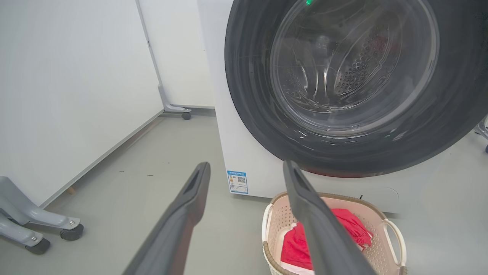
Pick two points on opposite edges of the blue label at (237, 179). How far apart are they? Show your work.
Physical size ~ 8.5 cm
Endpoints: (236, 171), (239, 194)
Size in the image = sqrt((239 - 236)**2 + (194 - 171)**2) = 23 px
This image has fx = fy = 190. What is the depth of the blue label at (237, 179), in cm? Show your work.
Depth = focal length * physical size / size in the image = 190 * 8.5 / 23 = 70.2 cm
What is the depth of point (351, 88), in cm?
43.5
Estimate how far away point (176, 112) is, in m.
1.181
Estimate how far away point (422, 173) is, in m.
0.471
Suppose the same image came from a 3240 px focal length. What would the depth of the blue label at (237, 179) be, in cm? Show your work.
Depth = focal length * physical size / size in the image = 3240 * 8.5 / 23 = 1197.4 cm
